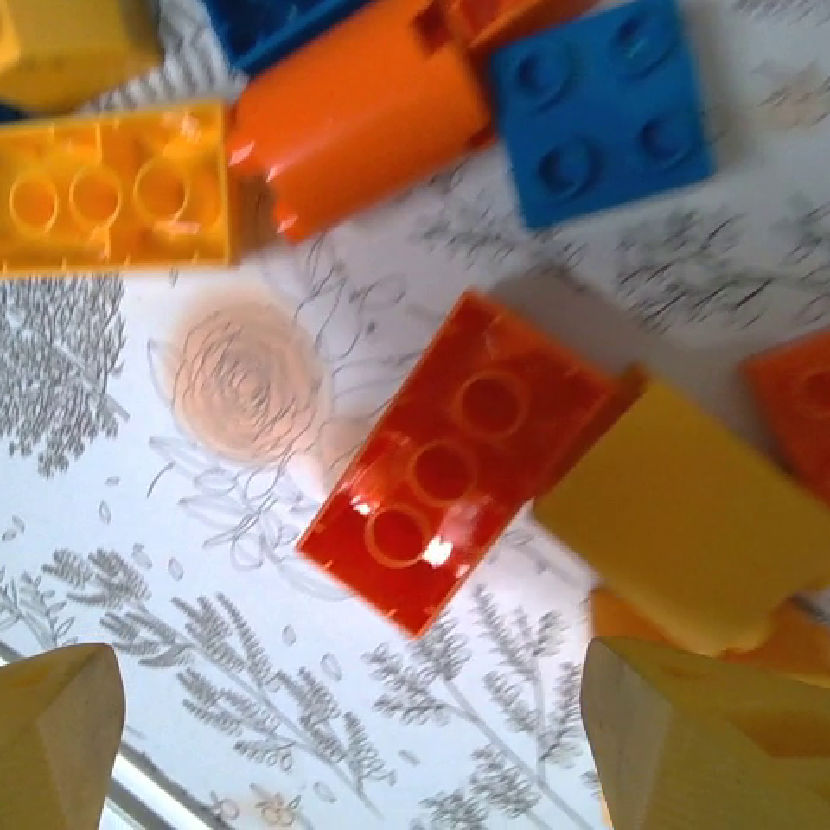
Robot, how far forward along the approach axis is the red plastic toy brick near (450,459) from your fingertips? Roughly 0.043 metres.
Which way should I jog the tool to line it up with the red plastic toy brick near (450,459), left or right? I'm going with right.
